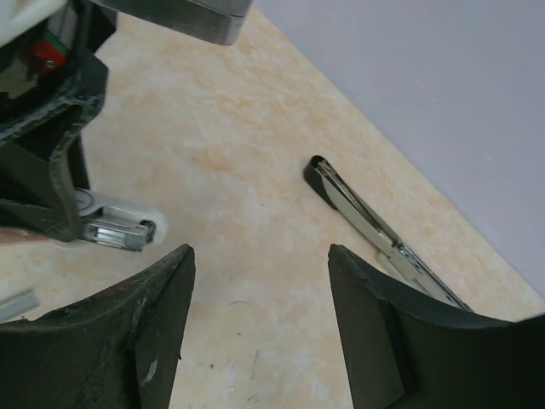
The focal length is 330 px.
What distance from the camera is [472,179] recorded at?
470mm

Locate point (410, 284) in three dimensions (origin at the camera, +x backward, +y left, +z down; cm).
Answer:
(-39.9, -16.6, 9.2)

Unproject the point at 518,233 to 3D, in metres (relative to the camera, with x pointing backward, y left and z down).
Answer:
(-0.477, -0.356, 0.037)

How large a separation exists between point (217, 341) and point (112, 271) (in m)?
0.11

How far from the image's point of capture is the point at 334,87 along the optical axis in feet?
1.64

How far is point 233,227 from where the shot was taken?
0.34 meters

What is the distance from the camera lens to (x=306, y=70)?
487mm

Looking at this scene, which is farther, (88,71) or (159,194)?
(159,194)

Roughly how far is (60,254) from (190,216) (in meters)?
0.11

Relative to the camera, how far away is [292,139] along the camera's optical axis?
16.58 inches

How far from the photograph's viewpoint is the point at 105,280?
0.27 m

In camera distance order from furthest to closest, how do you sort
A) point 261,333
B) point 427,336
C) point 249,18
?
point 249,18 > point 261,333 > point 427,336

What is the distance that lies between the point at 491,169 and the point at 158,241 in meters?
0.44

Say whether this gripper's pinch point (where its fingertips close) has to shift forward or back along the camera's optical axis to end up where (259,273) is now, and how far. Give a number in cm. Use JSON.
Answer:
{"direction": "forward", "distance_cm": 18.3}

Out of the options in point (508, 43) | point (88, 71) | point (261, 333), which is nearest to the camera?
point (88, 71)

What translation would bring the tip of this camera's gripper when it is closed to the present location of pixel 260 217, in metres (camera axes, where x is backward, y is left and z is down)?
(-0.208, 0.009, -0.009)

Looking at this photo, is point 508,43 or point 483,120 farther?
point 483,120

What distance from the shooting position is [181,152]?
13.72 inches

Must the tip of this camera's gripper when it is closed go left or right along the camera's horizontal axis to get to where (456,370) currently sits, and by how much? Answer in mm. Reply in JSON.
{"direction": "right", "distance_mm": 34}

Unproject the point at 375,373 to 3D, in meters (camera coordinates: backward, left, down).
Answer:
(-0.090, -0.028, 0.045)

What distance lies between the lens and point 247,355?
296 mm

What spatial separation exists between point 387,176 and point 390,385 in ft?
1.39

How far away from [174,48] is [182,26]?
35.7cm

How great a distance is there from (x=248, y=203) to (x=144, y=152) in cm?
11.6

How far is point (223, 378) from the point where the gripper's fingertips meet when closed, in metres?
0.18

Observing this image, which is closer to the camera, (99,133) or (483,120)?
(99,133)

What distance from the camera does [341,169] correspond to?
436 millimetres
